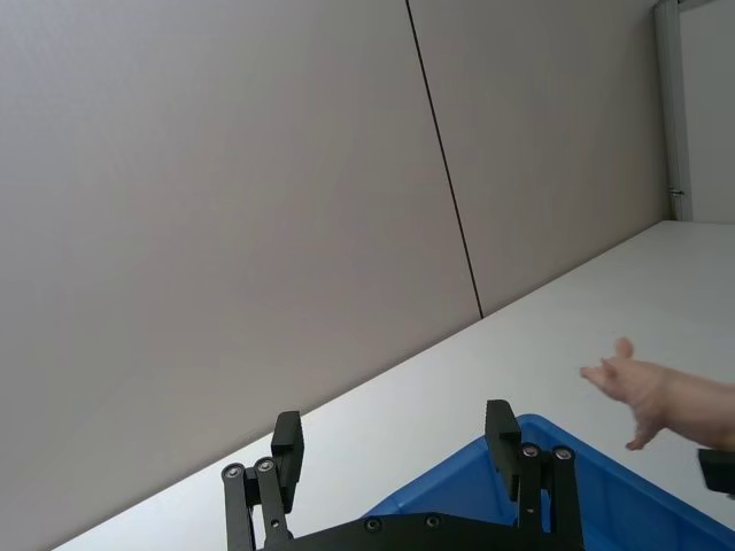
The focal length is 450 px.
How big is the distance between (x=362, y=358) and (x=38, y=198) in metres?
0.381

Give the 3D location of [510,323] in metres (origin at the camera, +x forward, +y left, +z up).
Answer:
(0.607, -0.189, -0.073)

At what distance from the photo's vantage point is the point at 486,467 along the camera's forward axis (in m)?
0.319

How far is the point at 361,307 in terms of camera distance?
563 millimetres

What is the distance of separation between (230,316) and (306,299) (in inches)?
3.44

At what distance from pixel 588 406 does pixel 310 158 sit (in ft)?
1.258

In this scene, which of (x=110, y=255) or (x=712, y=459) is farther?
(x=110, y=255)

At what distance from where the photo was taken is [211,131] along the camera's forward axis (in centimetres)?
46.2

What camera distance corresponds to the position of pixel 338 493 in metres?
0.409

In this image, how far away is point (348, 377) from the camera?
0.571m

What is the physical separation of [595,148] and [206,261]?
585 mm

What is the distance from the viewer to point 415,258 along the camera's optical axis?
0.588m

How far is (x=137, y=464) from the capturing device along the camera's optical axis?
468 millimetres

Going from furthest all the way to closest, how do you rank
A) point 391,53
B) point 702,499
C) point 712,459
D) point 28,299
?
point 391,53 → point 28,299 → point 702,499 → point 712,459

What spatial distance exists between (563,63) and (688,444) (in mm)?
511

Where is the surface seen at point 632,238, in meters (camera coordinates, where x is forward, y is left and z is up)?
(0.752, -0.440, 0.051)

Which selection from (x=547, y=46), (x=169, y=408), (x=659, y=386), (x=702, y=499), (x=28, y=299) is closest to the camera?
(x=659, y=386)

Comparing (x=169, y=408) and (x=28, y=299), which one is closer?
(x=28, y=299)

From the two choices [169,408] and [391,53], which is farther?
[391,53]

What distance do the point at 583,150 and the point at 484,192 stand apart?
0.630 feet

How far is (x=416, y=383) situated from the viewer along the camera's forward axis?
53.3 centimetres

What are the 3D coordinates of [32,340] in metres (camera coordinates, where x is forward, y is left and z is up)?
(0.413, 0.310, -0.066)

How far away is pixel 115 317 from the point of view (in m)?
0.441
